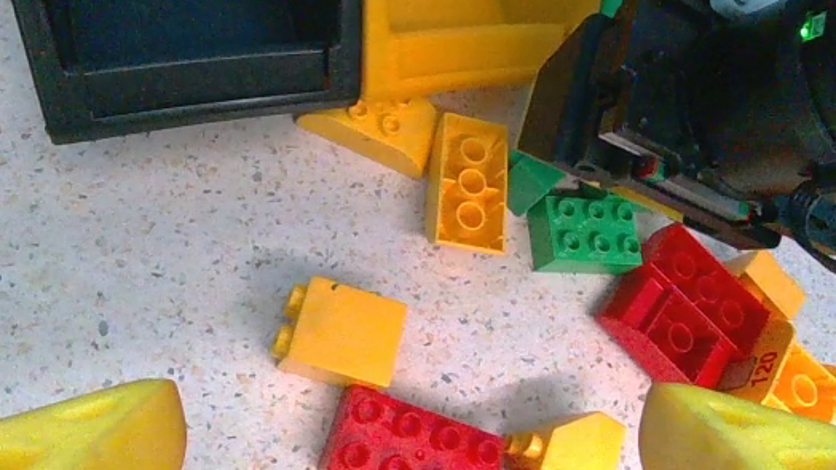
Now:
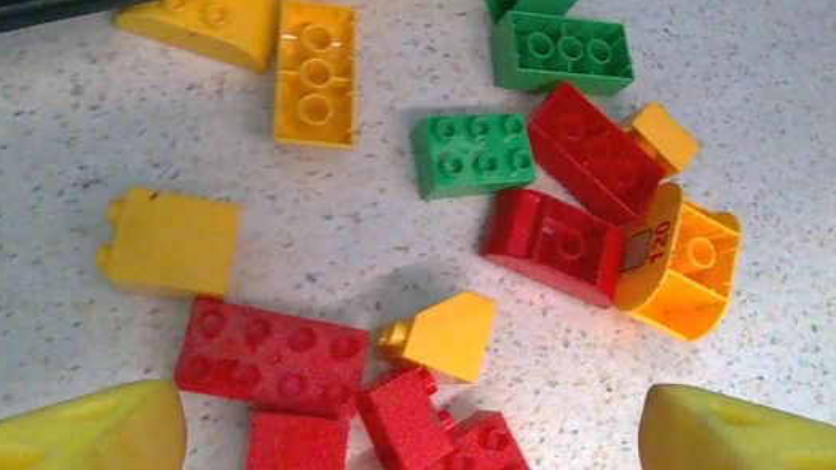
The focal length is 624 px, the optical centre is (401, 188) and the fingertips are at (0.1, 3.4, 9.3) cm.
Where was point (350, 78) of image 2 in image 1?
[501, 190]
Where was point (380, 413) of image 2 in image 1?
out of view
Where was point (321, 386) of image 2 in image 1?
out of view
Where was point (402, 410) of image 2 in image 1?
out of view
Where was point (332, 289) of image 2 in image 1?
[464, 391]
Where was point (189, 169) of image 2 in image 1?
[346, 261]
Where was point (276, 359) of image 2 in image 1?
[422, 454]
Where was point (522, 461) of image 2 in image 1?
out of view
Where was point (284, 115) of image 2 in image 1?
[444, 218]
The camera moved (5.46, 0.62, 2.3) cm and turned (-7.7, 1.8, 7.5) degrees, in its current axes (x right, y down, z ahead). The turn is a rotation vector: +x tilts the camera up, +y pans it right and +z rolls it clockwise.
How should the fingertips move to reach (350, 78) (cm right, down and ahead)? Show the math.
Match in image 1: (501, 190)
Lens distortion: small
Without the rotation = (501, 190) rotated by (7.7, -1.8, -7.5) degrees = (476, 94)
Shift in x = 476 - 350 = 126 px
Pixels from centre = 476 - 401 = 75 px
Depth = (focal length * move right - pixels from centre * move ahead) / shift = (624 * 5.46 - 75 * 2.3) / 126 = (3407.04 - 172.5) / 126 = 3234.54 / 126 = 25.7 cm
Right of the camera = (x - centre x) * depth / focal length = (350 - 401) * 25.7 / 624 = -2.1 cm
Down from the camera = (y - centre y) * depth / focal length = (78 - 188) * 25.7 / 624 = -4.5 cm
Offset = (right, down, depth) - fingertips = (-2.1, -4.5, 25.7) - (0.1, 3.4, 9.3) = (-2.2, -7.9, 16.4) cm
Between the fingers? no
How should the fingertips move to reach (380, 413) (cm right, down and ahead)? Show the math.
Match in image 1: out of view, so can't triangulate
Depth ≈ 21.1 cm
Right of the camera = (x - centre x) * depth / focal length = (380 - 401) * 21.1 / 624 = -0.7 cm
Down from the camera = (y - centre y) * depth / focal length = (413 - 188) * 21.1 / 624 = 7.6 cm
Offset = (right, down, depth) - fingertips = (-0.7, 7.6, 21.1) - (0.1, 3.4, 9.3) = (-0.8, 4.2, 11.8) cm
Between the fingers? no
